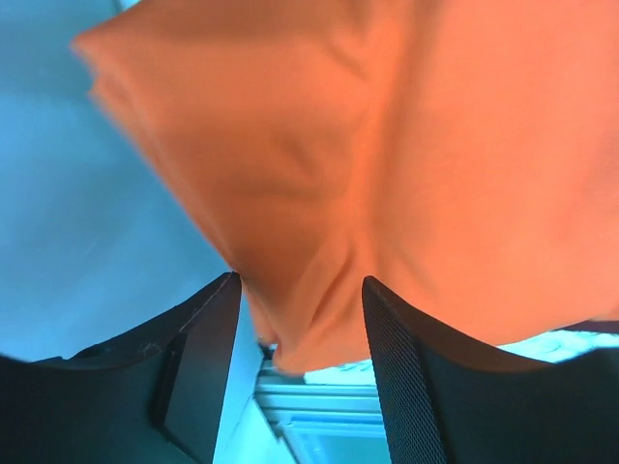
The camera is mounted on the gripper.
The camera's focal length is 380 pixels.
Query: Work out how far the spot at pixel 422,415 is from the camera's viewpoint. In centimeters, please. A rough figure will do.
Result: Approximately 7 centimeters.
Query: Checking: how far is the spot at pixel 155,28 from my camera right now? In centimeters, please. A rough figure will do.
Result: Approximately 12 centimeters.
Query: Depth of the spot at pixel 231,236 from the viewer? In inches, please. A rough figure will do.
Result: Approximately 6 inches.
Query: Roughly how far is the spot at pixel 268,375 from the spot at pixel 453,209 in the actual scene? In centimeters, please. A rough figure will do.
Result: Approximately 27 centimeters.
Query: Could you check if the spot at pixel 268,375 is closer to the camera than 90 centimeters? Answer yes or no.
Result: Yes.
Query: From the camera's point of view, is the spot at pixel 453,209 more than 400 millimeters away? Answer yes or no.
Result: No.
